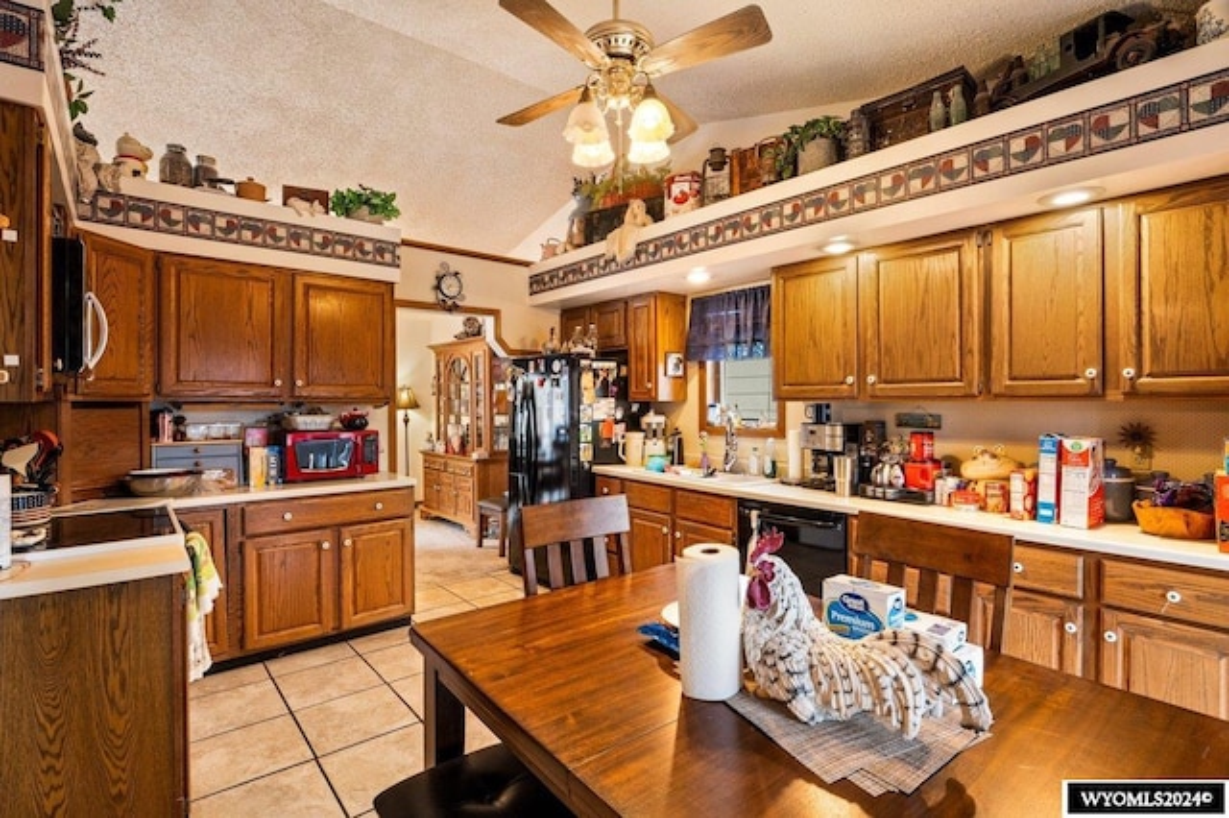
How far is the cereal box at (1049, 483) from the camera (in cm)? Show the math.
Endpoints: (1050, 433), (1047, 523)
Real size ≈ 37.6 cm
Apparent size = √((1050 - 1047)² + (523 - 433)²) = 90 px
Focal length ≈ 590 px
Distance from the camera = focal length · real size / apparent size = 590 · 37.6 / 90 = 246.5 cm
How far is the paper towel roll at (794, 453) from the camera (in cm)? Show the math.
Endpoints: (793, 428), (795, 481)
Real size ≈ 33.0 cm
Apparent size = √((795 - 793)² + (481 - 428)²) = 53 px
Distance from the camera = focal length · real size / apparent size = 590 · 33.0 / 53 = 367.4 cm
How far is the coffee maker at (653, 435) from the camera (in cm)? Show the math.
Endpoints: (652, 410), (656, 454)
Real size ≈ 35.1 cm
Apparent size = √((656 - 652)² + (454 - 410)²) = 44 px
Distance from the camera = focal length · real size / apparent size = 590 · 35.1 / 44 = 470.7 cm
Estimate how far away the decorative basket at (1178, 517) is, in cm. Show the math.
Endpoints: (1134, 514), (1214, 530)
Real size ≈ 30.5 cm
Apparent size = √((1214 - 1134)² + (530 - 514)²) = 82 px
Distance from the camera = focal length · real size / apparent size = 590 · 30.5 / 82 = 219.5 cm
